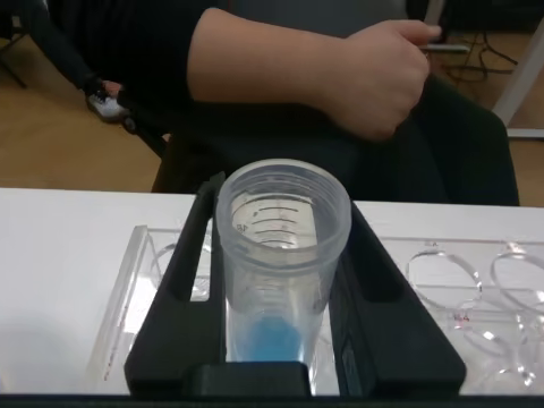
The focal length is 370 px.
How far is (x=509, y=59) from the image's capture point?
2.284 m

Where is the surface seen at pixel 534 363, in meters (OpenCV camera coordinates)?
(0.135, 0.083, 0.201)

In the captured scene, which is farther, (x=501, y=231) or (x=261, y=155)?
(x=261, y=155)

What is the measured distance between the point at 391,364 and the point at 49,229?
0.240 metres

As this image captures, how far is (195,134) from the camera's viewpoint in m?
0.442

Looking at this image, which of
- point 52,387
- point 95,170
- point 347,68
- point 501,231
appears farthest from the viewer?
point 95,170

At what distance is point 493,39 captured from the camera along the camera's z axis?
251.3 cm

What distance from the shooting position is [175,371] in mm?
72

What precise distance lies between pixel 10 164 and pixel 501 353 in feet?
5.148

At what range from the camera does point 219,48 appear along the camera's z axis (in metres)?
0.340

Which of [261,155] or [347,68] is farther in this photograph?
[261,155]

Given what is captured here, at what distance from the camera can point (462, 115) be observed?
2.374 feet

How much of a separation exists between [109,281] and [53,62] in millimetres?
1666

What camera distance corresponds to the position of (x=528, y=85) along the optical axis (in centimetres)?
147.7

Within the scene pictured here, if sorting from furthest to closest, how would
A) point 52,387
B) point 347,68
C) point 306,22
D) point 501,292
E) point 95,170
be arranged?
point 95,170
point 306,22
point 347,68
point 501,292
point 52,387

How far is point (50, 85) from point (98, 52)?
165.9 cm

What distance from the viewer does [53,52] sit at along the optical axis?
4.795 feet

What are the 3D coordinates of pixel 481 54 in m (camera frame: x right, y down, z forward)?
(1.258, -0.901, 2.313)

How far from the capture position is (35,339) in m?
0.183

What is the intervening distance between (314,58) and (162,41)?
0.479ft

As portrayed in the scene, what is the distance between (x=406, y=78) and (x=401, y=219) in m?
0.156

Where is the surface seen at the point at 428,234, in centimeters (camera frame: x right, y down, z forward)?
(10.8, 2.1, 26.2)

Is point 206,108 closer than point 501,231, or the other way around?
point 501,231
